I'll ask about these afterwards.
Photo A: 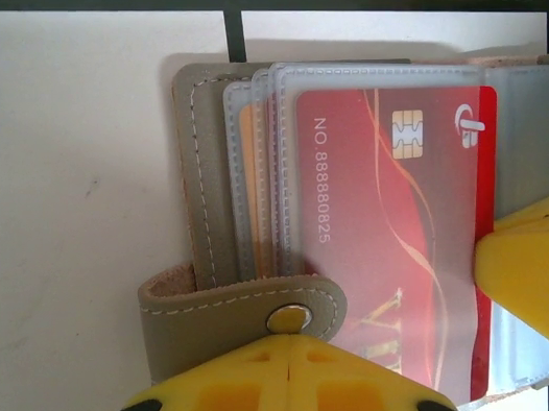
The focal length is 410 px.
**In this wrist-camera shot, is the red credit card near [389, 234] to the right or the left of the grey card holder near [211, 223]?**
right

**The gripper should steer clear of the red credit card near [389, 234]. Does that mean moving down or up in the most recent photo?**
down

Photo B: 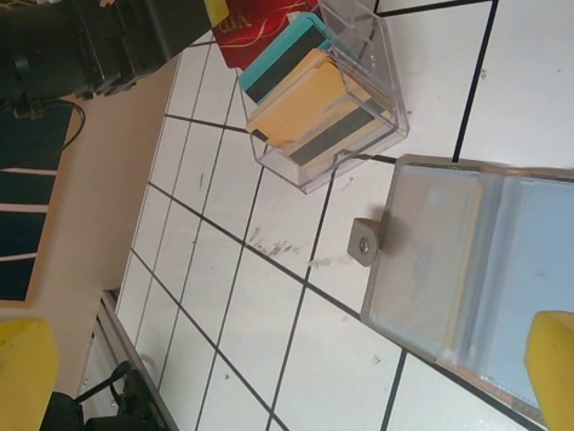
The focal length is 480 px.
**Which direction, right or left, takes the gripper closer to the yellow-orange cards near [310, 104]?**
right

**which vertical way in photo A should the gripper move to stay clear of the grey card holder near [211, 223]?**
down

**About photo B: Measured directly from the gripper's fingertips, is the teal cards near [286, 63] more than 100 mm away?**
yes

